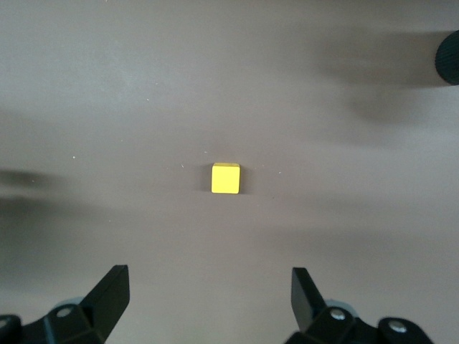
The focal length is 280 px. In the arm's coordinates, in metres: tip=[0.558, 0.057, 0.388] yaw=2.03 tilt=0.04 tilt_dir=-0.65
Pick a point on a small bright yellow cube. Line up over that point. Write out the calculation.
Small bright yellow cube: at (225, 173)
Where the gripper would land: (230, 180)
Offset right in the image ≈ -0.009 m
Offset up in the image ≈ 0.013 m
Image right, in the arm's axes = (cos(yaw), sin(yaw)) = (cos(2.03), sin(2.03)) = (-0.443, 0.896)
Image up, in the arm's axes = (-sin(yaw), cos(yaw)) = (-0.896, -0.443)
Move = offset right × image right + offset up × image up = -0.009 × (-0.443, 0.896) + 0.013 × (-0.896, -0.443) = (-0.008, -0.014) m
Target = tip + move = (0.558, 0.057) + (-0.008, -0.014) = (0.550, 0.043) m
Distance to move = √((-0.008)² + (-0.014)²) = 0.016 m
Lined up to begin with (within 0.02 m)? 0.016 < 0.02, so yes
